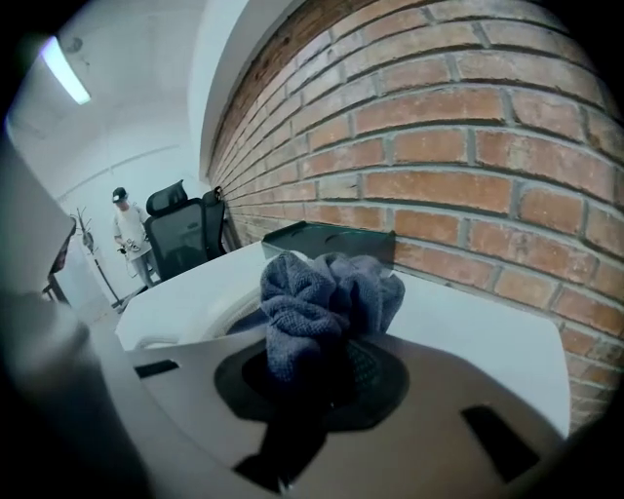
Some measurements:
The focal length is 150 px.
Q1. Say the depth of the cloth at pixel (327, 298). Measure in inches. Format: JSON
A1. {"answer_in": 3.2}

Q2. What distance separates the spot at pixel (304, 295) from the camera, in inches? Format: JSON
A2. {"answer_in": 3.1}

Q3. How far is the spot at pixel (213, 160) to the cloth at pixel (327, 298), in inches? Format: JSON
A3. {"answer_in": 73.2}

